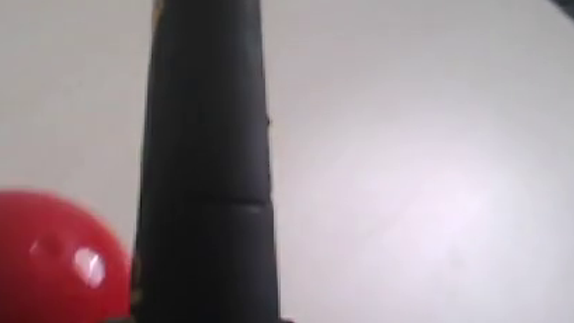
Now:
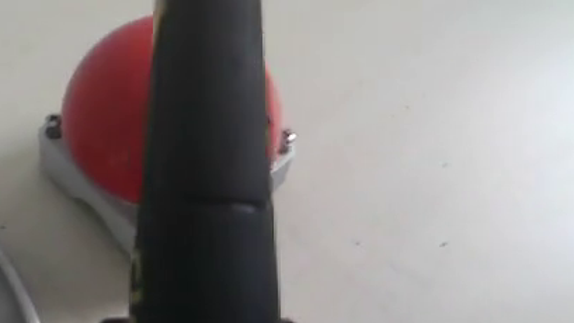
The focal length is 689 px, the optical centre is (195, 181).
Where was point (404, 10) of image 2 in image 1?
hidden
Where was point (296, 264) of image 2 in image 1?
out of view
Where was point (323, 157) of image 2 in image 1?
out of view
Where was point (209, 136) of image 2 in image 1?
moved
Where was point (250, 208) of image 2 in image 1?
moved
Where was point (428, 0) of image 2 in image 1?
[279, 153]
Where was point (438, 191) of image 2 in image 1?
out of view
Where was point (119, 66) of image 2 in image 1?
out of view
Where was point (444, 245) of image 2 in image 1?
out of view
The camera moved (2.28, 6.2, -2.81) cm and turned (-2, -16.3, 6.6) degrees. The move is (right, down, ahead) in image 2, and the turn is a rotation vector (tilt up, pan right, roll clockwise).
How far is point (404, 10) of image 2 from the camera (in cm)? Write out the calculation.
In image 1: hidden, so can't triangulate
Estimated depth: about 39.5 cm
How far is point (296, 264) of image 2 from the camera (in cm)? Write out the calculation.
In image 1: out of view, so can't triangulate
Estimated depth: about 30.3 cm
